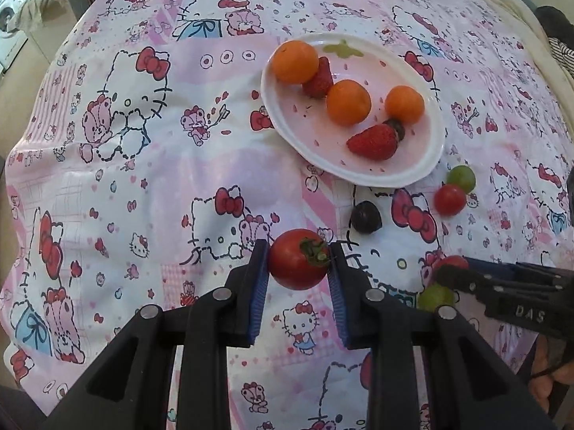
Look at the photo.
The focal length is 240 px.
* **lens-to-bed cover @ (149, 171) distance:** 16.4 cm.
* **lens-to-red tomato @ (298, 254) distance:** 10.2 cm.
* **Euclidean the bed cover @ (149, 171)–the red tomato @ (298, 254):** 13.8 cm.
* **width of the red tomato @ (298, 254):** 2.7 cm.
